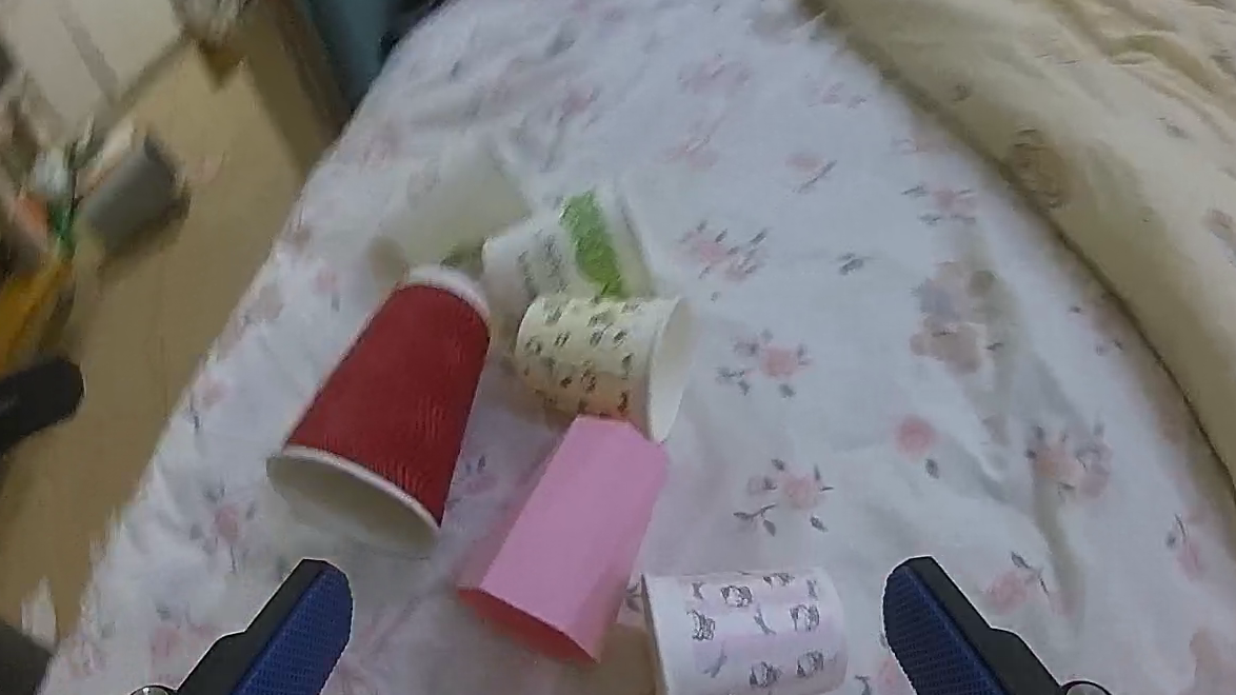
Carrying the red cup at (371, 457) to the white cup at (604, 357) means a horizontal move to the right in the frame.
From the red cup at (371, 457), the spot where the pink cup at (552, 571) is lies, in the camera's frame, 7.6 cm right, 4.2 cm down and 1.0 cm back.
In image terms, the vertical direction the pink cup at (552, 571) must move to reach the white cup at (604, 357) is up.
